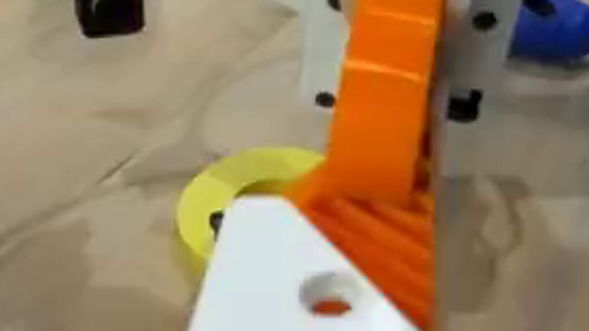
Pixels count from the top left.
Can you tell how far the spot at pixel (450, 242) is from the camera? Use a full sentence. -> The image puts the spot at pixel (450, 242) at a depth of 38.8 centimeters.
dist the spot at pixel (289, 68) to the spot at pixel (479, 306)? Use a full sentence. -> The spot at pixel (289, 68) and the spot at pixel (479, 306) are 22.7 centimeters apart.
Measure the spot at pixel (51, 66) to the spot at pixel (397, 32), straight line. Use a full sentence. -> The distance from the spot at pixel (51, 66) to the spot at pixel (397, 32) is 41.7 centimeters.
